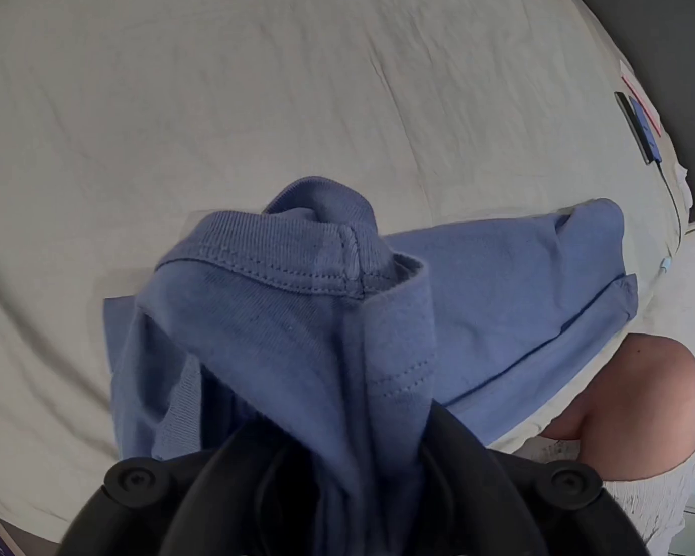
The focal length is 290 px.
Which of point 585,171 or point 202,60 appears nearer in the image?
point 202,60

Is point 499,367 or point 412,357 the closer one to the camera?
point 412,357

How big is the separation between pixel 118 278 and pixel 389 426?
165 millimetres

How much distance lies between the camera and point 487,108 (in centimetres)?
20.6

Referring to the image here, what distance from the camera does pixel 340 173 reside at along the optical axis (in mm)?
171

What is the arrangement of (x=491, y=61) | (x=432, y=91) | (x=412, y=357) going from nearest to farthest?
(x=412, y=357) → (x=432, y=91) → (x=491, y=61)

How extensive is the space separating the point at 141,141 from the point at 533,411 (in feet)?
1.15

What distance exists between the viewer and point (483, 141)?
20.1 centimetres

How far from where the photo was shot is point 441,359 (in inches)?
6.72

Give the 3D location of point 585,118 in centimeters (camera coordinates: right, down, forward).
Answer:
(32.6, -20.6, 25.5)

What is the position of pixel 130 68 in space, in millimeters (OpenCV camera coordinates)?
(-175, -158, 138)

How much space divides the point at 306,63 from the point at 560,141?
274mm

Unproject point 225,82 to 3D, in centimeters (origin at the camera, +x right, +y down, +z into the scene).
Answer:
(-8.8, -13.5, 15.7)

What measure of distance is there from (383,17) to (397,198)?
0.19 meters

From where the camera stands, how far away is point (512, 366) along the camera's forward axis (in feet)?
0.59

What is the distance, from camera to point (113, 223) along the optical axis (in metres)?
0.14

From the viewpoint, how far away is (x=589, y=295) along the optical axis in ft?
0.69

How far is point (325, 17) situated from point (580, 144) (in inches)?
12.62

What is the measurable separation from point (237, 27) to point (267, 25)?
26 millimetres

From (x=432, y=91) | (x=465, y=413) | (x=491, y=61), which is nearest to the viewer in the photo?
(x=465, y=413)

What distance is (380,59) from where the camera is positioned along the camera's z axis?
185 mm

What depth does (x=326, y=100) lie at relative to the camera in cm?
17.2

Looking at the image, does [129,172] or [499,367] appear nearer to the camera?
[129,172]
